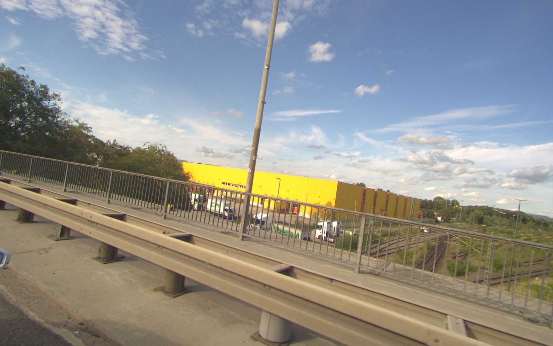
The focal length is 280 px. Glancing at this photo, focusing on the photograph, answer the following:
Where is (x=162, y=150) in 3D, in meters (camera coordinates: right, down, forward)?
(-17.75, -4.41, 43.88)

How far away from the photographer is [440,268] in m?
49.2

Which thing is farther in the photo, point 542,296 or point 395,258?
point 395,258

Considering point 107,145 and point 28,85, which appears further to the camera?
point 107,145

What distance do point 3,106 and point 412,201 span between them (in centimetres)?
5927

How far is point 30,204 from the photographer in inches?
172

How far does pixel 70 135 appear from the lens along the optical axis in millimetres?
32978

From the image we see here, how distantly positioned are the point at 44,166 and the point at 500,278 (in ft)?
203

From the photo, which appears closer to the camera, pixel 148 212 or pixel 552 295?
pixel 148 212

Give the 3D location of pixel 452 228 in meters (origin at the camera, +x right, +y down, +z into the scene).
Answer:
(2.57, 0.67, 4.16)

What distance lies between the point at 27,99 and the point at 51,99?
223cm

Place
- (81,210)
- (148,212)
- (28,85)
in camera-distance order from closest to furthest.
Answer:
1. (81,210)
2. (148,212)
3. (28,85)

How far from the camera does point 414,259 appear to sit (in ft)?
160

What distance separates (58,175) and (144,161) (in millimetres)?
28074

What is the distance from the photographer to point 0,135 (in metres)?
23.1

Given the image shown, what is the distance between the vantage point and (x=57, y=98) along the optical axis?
2791cm

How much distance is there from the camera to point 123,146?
128 ft

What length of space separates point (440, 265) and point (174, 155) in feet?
161

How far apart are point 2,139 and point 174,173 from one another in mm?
18170

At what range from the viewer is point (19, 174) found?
11.1 meters

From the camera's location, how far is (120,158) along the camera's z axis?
34.6m

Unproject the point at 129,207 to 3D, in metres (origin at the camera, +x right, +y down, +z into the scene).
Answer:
(-4.34, 0.75, 8.31)

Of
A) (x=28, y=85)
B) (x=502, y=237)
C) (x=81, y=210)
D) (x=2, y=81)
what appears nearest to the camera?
(x=502, y=237)
